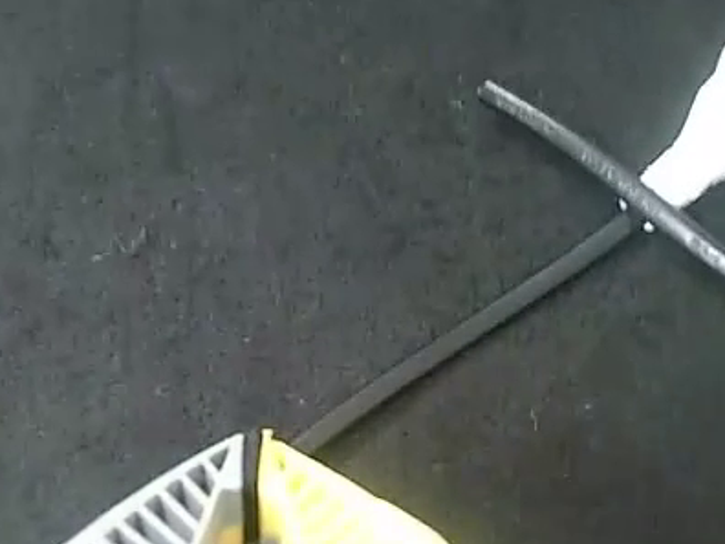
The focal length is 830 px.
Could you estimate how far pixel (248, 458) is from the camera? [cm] ~12.2 cm
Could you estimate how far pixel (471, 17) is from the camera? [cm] ~19.9 cm
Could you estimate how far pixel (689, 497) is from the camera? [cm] ~15.0 cm
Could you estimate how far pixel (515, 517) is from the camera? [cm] ~15.3 cm
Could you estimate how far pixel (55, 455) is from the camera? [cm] ~17.2 cm
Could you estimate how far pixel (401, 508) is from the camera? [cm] ~15.7 cm
